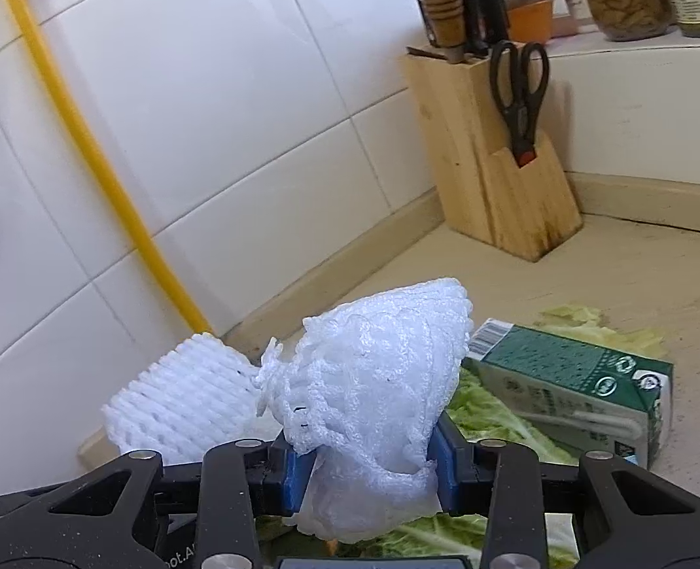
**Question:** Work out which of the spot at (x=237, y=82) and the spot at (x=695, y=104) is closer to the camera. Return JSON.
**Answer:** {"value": "spot at (x=695, y=104)"}

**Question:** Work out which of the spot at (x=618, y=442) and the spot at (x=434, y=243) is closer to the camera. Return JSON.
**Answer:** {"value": "spot at (x=618, y=442)"}

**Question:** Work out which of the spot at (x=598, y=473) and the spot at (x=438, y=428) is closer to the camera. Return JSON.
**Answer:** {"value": "spot at (x=598, y=473)"}

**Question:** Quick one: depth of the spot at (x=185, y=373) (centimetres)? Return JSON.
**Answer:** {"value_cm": 20.6}

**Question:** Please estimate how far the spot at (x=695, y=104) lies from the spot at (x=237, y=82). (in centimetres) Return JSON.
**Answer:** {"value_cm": 42.7}

